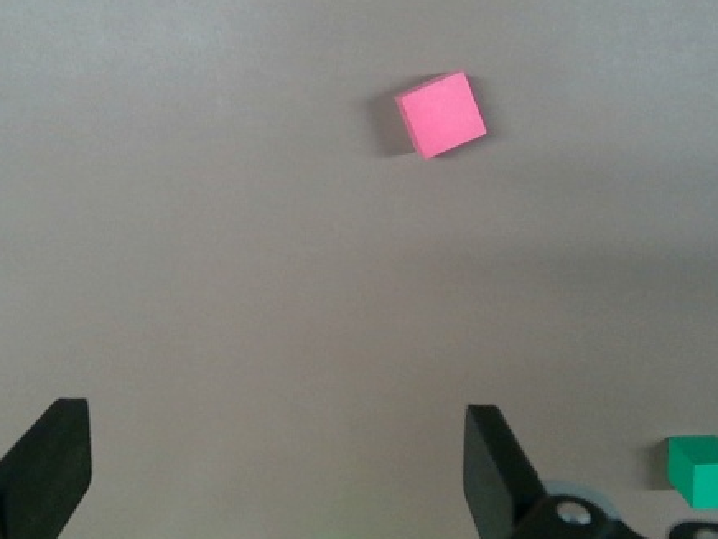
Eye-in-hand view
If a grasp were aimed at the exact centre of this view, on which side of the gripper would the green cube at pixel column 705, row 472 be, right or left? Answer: Right.
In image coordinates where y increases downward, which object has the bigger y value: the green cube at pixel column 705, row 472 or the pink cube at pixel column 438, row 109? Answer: The green cube.
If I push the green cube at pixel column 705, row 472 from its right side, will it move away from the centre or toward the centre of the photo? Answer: Toward the centre.
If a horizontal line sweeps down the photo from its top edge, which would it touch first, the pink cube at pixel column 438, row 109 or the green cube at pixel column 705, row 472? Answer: The pink cube.
